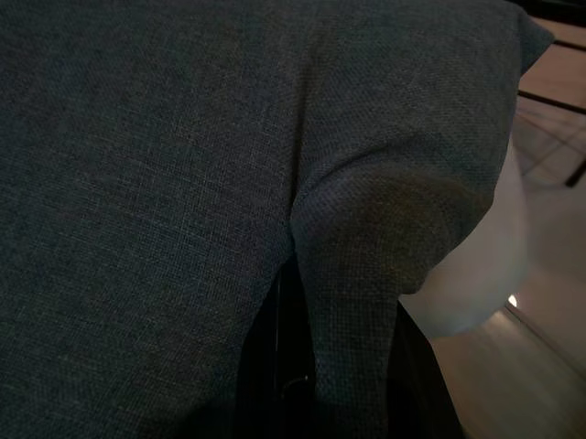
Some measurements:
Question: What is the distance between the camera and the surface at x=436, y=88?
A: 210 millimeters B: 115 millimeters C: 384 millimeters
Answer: B

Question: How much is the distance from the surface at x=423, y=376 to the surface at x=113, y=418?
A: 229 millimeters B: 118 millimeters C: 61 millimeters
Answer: C

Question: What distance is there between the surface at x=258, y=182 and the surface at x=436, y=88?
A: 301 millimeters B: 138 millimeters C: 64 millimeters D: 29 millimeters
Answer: C

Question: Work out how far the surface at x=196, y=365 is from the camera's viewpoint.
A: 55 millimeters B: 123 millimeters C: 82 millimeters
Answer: C

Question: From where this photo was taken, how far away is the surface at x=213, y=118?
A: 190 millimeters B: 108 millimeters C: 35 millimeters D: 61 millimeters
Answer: B

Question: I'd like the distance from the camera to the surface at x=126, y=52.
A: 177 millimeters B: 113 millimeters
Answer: B

